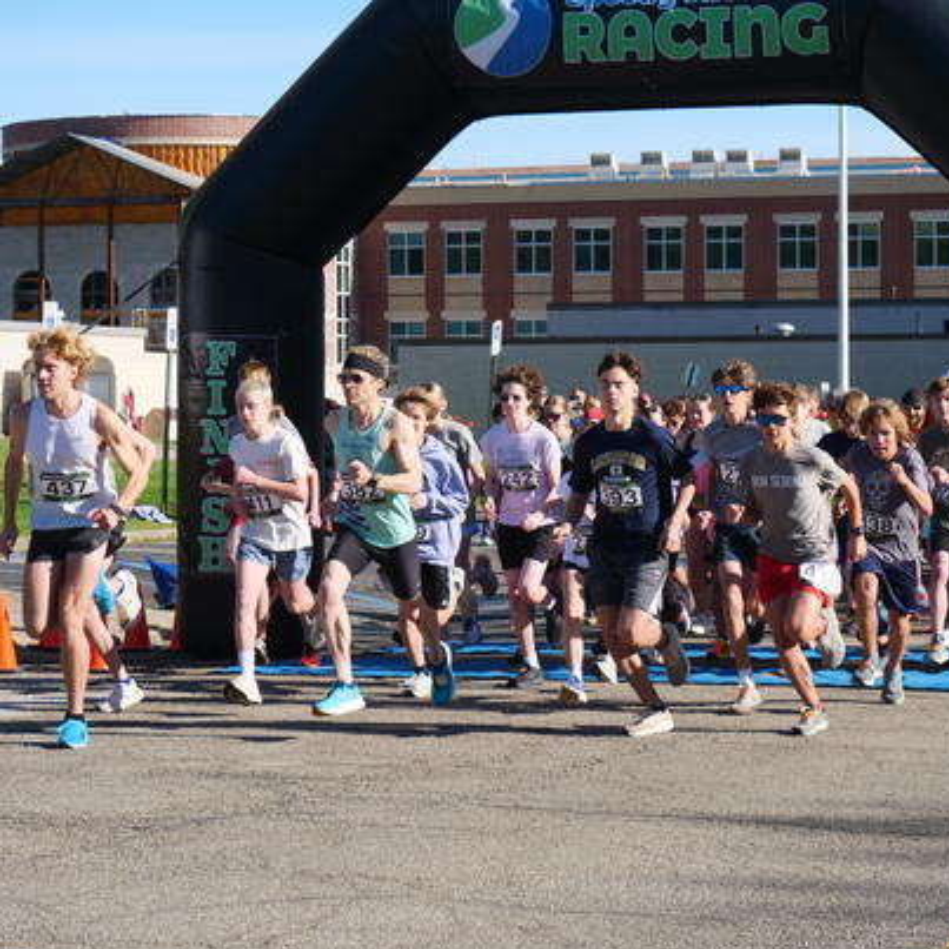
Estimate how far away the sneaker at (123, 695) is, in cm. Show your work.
Opposite edges: (97, 708), (140, 687)
Actual span parallel to the image plane ≈ 22.7 cm
Apparent span = √((140 − 97)² + (708 − 687)²) = 48 px
Focal length ≈ 3360 px
Depth = focal length × actual span / apparent span = 3360 × 22.7 / 48 = 1589.0 cm
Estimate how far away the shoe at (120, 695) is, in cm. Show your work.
Opposite edges: (97, 708), (140, 687)
Actual span parallel to the image plane ≈ 22.7 cm
Apparent span = √((140 − 97)² + (708 − 687)²) = 48 px
Depth = focal length × actual span / apparent span = 3360 × 22.7 / 48 = 1589.0 cm
